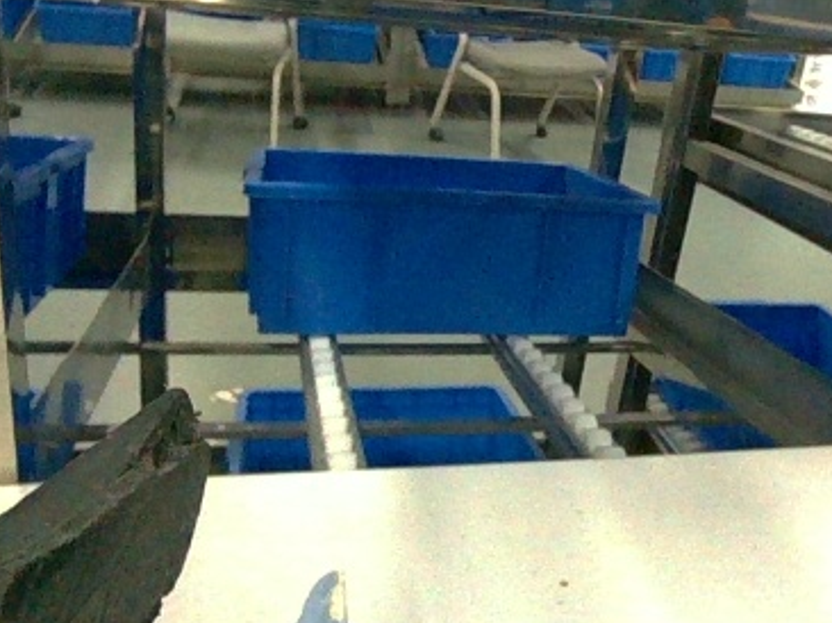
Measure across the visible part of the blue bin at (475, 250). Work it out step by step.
Actual size ≈ 45.7 cm
Edges: (247, 239), (638, 259)
Apparent size = √((638 − 247)² + (259 − 239)²) = 392 px
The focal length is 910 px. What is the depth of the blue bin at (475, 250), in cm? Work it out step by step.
Distance from the camera = focal length × actual size / apparent size = 910 × 45.7 / 392 = 106.1 cm
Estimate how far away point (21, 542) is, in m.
0.07
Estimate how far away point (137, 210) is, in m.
1.23
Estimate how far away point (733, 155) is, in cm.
119.8
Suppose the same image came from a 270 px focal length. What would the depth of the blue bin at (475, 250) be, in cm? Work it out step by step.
Distance from the camera = focal length × actual size / apparent size = 270 × 45.7 / 392 = 31.5 cm
